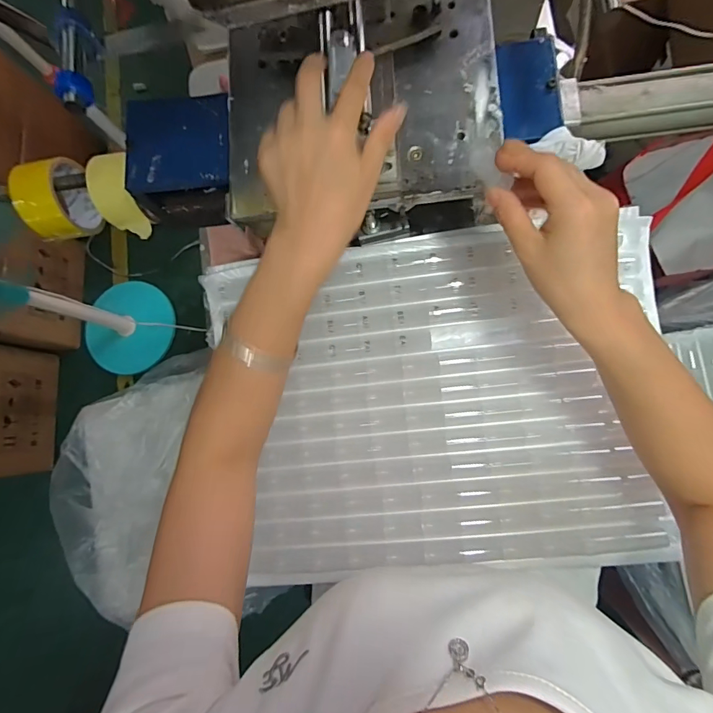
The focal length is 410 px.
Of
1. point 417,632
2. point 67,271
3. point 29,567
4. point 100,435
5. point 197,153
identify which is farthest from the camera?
point 29,567

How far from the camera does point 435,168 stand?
36.3cm

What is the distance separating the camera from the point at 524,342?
16.59 inches

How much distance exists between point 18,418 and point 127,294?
1.425 ft

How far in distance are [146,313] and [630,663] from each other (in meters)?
1.325

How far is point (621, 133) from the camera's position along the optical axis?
1.332ft

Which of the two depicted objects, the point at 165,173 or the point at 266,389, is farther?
the point at 165,173

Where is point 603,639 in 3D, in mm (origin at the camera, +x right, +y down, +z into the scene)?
(128, 147, 206)

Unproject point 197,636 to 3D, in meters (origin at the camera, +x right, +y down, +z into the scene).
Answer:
(-0.090, 0.160, 0.232)

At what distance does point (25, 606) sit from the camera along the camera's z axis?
171.2cm

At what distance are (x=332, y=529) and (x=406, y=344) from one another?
20.4cm

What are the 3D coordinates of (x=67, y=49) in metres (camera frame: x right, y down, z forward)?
(-0.206, -0.219, 0.302)

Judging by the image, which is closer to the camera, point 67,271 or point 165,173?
point 165,173

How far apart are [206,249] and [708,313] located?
73.4 cm

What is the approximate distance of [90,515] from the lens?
83.7cm

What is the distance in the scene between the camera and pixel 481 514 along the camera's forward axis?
396mm

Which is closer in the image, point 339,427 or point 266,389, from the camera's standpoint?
point 266,389

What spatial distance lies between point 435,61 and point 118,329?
1.129m

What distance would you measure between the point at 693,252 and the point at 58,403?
61.70 inches

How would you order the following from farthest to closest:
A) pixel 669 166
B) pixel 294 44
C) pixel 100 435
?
pixel 100 435, pixel 669 166, pixel 294 44

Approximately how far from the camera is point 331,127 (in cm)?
28.1

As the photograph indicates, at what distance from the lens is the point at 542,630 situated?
0.679ft

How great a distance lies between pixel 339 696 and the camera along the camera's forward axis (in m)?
0.188
